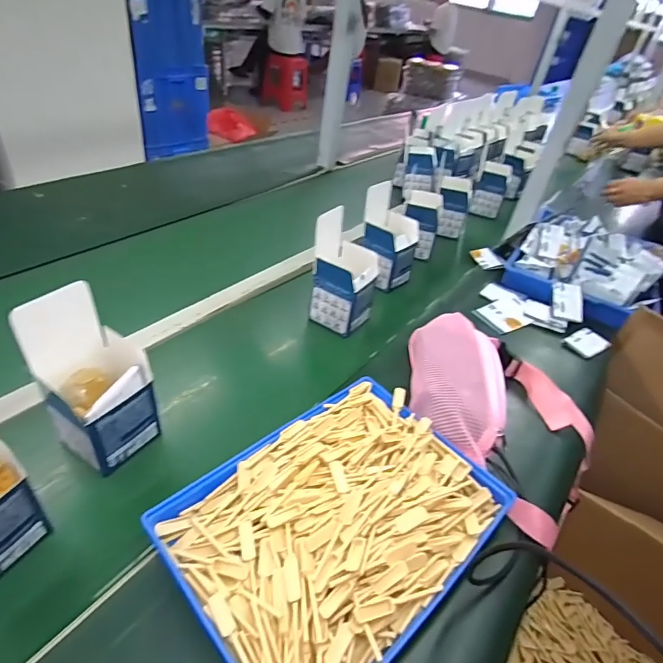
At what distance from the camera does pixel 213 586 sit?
389mm

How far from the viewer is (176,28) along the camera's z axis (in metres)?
2.09

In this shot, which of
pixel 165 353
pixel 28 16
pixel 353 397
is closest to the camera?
pixel 353 397

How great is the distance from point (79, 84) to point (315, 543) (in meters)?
2.30

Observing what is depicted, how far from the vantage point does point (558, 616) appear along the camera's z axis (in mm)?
788

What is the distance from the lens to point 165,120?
2.29 metres

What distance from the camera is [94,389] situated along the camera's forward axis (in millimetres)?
472

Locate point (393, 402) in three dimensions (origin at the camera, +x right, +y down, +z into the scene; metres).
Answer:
(0.079, 0.091, 0.566)

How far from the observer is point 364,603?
380 millimetres

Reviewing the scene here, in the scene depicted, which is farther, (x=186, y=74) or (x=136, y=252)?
(x=186, y=74)

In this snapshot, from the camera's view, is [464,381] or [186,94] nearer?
[464,381]

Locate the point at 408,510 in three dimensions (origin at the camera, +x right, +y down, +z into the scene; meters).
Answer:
(0.077, 0.179, 0.439)

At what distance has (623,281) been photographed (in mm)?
829

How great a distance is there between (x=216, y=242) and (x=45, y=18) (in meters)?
1.30

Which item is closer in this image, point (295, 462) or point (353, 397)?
point (295, 462)

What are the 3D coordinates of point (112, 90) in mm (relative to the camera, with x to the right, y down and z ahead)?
(-1028, -1128, 2065)

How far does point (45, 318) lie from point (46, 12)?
2.01 m

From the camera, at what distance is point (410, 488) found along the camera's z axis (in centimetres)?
45.9

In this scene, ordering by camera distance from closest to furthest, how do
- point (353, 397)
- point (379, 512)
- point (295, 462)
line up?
1. point (379, 512)
2. point (295, 462)
3. point (353, 397)

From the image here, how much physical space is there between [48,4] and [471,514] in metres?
2.35

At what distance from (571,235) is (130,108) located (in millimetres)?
2128

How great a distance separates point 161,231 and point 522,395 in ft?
3.53

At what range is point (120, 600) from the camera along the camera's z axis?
1.298 feet
